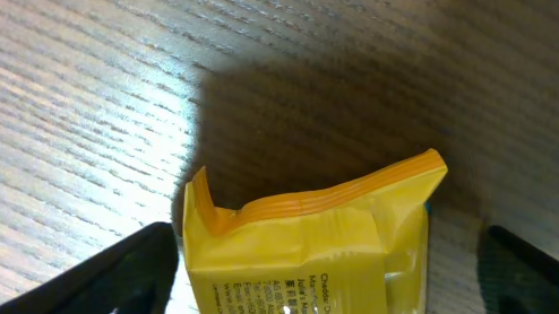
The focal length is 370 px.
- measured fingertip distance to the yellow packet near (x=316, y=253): 1 in
